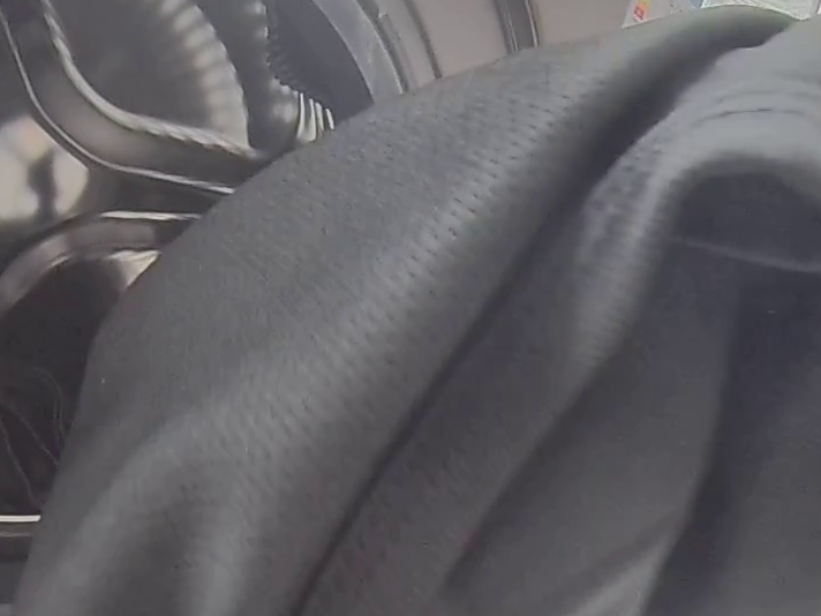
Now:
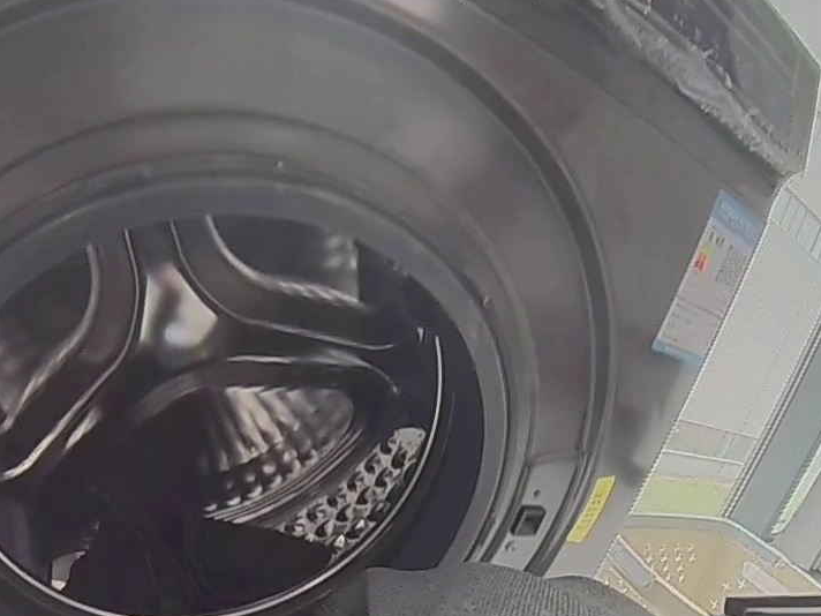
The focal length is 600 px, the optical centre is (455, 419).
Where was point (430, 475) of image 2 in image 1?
hidden
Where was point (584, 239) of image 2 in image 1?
out of view
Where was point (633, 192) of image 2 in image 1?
out of view
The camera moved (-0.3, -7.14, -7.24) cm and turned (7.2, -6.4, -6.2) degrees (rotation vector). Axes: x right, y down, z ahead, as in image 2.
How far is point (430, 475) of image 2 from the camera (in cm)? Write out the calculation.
Same point in image 1: hidden, so can't triangulate
Estimated depth ≈ 39.4 cm
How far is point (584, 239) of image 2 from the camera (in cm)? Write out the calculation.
Same point in image 1: out of view, so can't triangulate
Estimated depth ≈ 30.8 cm
